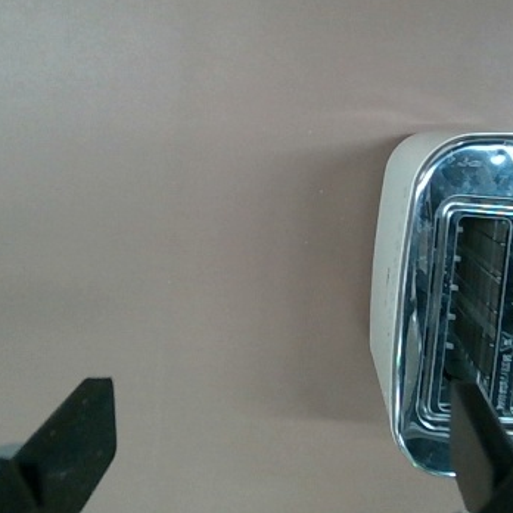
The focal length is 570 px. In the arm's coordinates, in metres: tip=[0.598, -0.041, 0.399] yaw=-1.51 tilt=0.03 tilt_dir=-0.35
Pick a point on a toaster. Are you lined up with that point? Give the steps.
Toaster: at (498, 302)
Where the gripper would land: (304, 213)
Error right in the picture ≈ 0.136 m
Error up in the picture ≈ -0.041 m
Picture right, in the arm's axes = (cos(yaw), sin(yaw)) = (cos(-1.51), sin(-1.51)) = (0.061, -0.998)
Picture up, in the arm's axes = (-sin(yaw), cos(yaw)) = (0.998, 0.061)
Move = error right · picture right + error up · picture up = 0.136 · (0.061, -0.998) + (-0.041) · (0.998, 0.061) = (-0.033, -0.138) m
Goal = tip + move = (0.598, -0.041) + (-0.033, -0.138) = (0.565, -0.179) m
Length of the move = √((-0.033)² + (-0.138)²) = 0.142 m
Lined up (within 0.02 m)? 0.142 ≥ 0.02, so no
